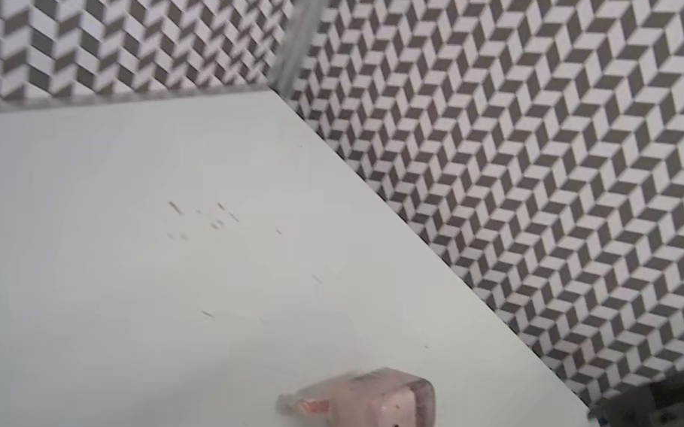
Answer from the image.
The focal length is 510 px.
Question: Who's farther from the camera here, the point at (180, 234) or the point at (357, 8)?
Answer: point at (357, 8)

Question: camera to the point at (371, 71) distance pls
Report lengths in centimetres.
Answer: 81.2

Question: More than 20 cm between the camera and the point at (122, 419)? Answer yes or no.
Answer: yes

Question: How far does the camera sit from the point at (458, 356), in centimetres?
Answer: 60.6

